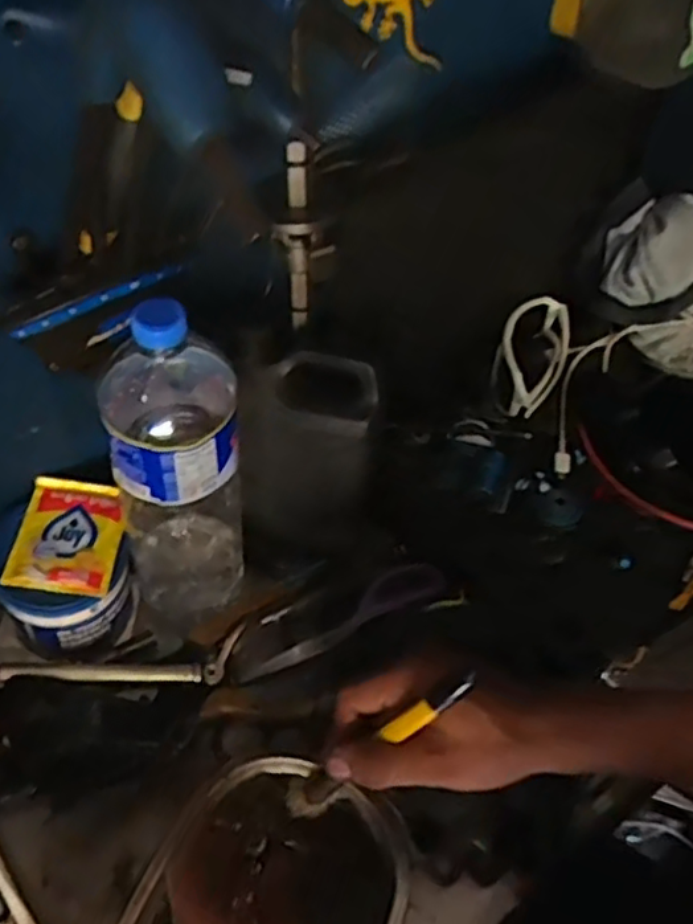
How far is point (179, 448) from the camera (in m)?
0.518
